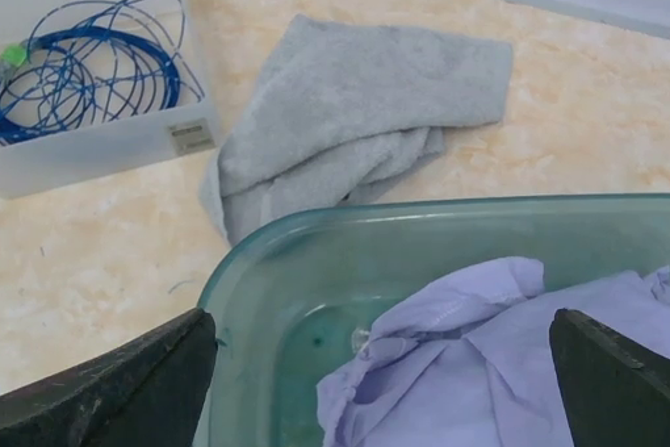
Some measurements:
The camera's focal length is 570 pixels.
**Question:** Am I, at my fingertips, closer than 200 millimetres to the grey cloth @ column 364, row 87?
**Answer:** no

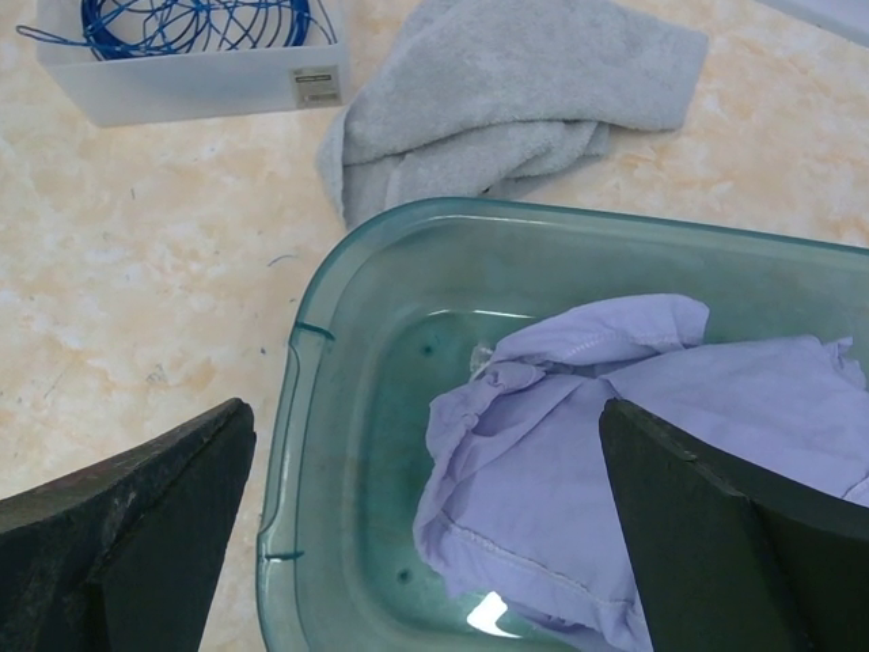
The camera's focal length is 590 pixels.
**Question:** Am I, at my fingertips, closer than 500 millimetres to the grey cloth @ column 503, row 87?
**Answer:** yes

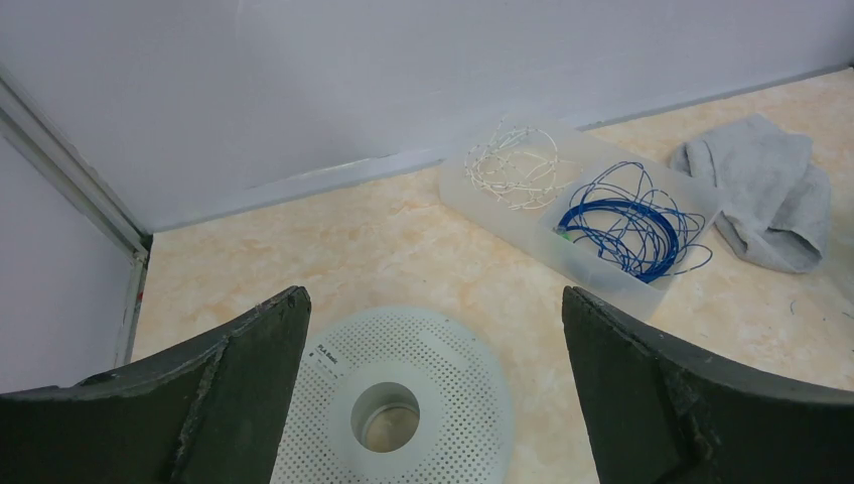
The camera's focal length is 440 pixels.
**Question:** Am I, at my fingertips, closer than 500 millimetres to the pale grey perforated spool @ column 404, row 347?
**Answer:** yes

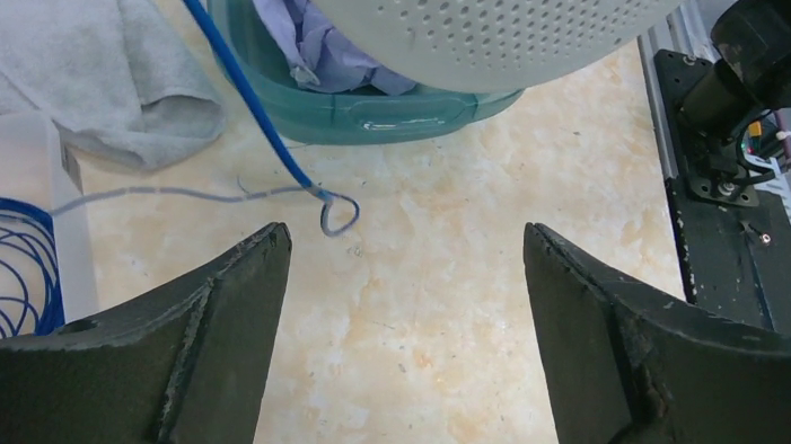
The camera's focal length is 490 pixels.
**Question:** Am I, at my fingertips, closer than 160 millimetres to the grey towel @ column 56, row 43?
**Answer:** no

